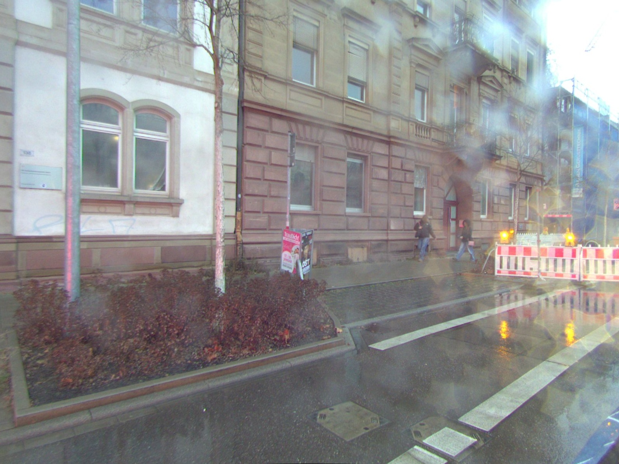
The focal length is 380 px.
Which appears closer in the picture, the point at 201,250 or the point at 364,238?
the point at 201,250

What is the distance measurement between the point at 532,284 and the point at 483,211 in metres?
9.91

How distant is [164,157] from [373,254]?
7477 mm

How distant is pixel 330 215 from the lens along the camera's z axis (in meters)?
12.1

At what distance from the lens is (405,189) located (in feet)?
47.0

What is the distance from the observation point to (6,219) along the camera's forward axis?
23.0ft

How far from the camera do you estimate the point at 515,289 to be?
11.3 metres

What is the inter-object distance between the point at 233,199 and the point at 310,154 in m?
3.08

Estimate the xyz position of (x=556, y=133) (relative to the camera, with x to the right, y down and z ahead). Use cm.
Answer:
(1499, -577, 2316)

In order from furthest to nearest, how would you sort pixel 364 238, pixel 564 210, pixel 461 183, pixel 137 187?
pixel 564 210, pixel 461 183, pixel 364 238, pixel 137 187

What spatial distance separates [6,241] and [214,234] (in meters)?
4.05

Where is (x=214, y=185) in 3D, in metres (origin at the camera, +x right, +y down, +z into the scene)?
(-2.38, -1.13, 9.64)

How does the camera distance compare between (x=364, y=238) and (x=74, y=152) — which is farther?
(x=364, y=238)

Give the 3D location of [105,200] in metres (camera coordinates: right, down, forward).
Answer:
(-4.28, -0.65, 8.09)

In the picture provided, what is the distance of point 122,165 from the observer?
8.39m

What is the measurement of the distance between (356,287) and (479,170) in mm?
11989

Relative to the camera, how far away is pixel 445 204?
1756 cm

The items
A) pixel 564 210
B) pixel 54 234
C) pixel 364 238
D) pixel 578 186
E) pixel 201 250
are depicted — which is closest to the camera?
pixel 54 234

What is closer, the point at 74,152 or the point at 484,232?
the point at 74,152

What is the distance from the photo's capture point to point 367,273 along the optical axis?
34.2 feet

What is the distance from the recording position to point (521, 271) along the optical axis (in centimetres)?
1135

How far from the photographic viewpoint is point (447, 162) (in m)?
15.8

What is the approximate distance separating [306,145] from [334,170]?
1.22 m
